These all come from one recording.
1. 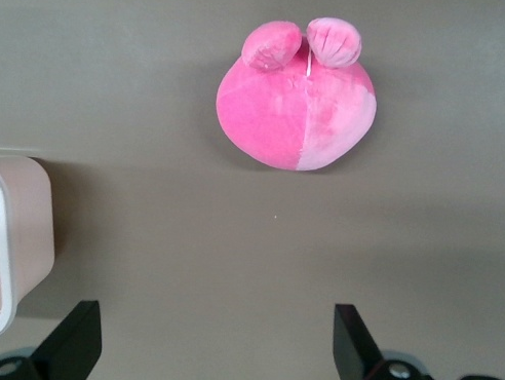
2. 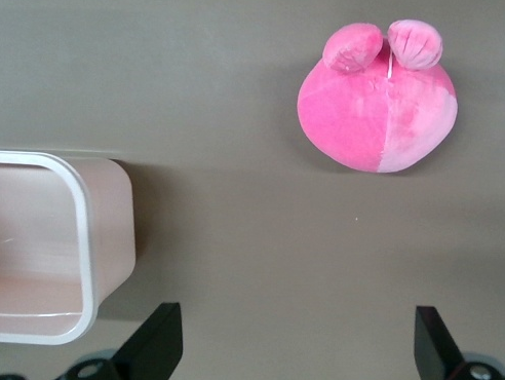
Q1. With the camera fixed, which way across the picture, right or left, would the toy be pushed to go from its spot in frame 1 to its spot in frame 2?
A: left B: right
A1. B

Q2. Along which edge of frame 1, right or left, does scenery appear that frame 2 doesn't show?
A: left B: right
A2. B

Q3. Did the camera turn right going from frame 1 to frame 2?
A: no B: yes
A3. A

